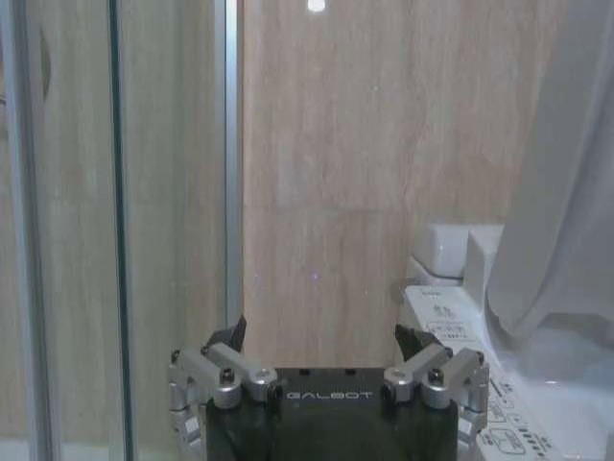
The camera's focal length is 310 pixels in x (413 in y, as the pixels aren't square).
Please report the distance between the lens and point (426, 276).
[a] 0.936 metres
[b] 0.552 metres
[b] 0.552 metres

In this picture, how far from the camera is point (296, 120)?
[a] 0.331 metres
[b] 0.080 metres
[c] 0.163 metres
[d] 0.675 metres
[d] 0.675 metres

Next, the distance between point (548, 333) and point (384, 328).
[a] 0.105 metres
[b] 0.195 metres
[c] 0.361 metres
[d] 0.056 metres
[c] 0.361 metres

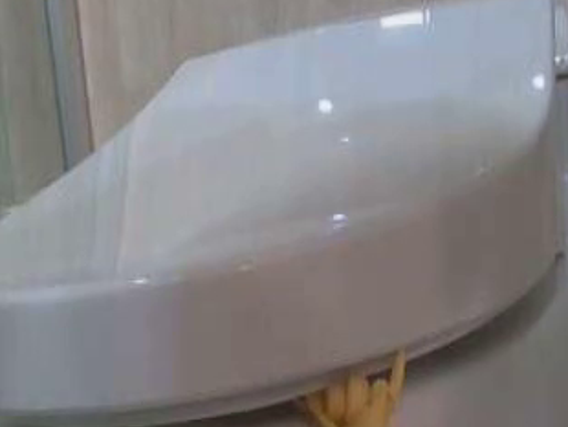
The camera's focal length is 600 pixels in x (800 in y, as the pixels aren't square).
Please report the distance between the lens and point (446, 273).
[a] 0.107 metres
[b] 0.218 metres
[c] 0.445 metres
[b] 0.218 metres

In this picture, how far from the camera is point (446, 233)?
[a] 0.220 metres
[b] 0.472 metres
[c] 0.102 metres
[a] 0.220 metres

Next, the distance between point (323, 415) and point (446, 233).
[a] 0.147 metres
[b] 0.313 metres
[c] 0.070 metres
[c] 0.070 metres

